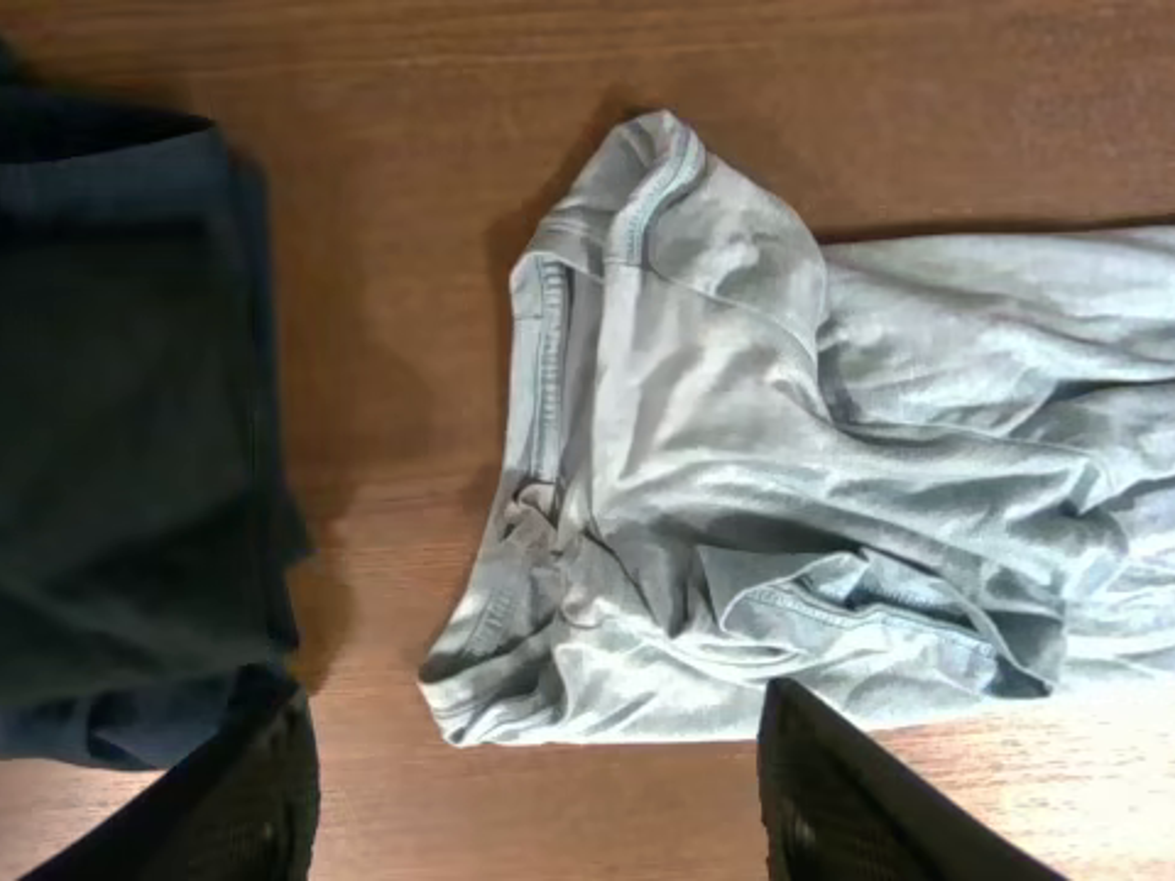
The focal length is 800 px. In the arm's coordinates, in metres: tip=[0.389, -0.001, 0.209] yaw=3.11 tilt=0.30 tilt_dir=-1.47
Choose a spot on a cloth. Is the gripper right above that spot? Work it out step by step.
Cloth: at (33, 537)
Where the gripper would land: (563, 439)
Error right in the image: about -0.164 m
Error up in the image: about -0.022 m
Image right, in the arm's axes = (cos(yaw), sin(yaw)) = (cos(3.11), sin(3.11)) = (-1.000, 0.032)
Image up, in the arm's axes = (-sin(yaw), cos(yaw)) = (-0.032, -1.000)
Move = error right * image right + error up * image up = -0.164 * (-1.000, 0.032) + (-0.022) * (-0.032, -1.000) = (0.165, 0.017) m
Goal = tip + move = (0.389, -0.001) + (0.165, 0.017) = (0.554, 0.016) m
Length of the move = sqrt(0.165^2 + 0.017^2) = 0.166 m
Lined up (within 0.02 m)? 0.166 >= 0.02, so no
